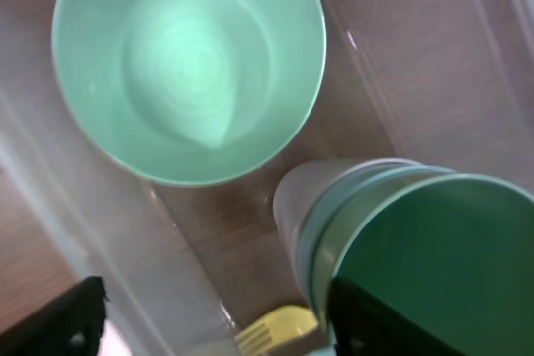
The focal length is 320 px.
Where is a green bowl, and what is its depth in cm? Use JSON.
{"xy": [190, 74], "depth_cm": 18.9}
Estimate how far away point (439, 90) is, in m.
0.204
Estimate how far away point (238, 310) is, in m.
0.232
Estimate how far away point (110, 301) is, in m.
0.231
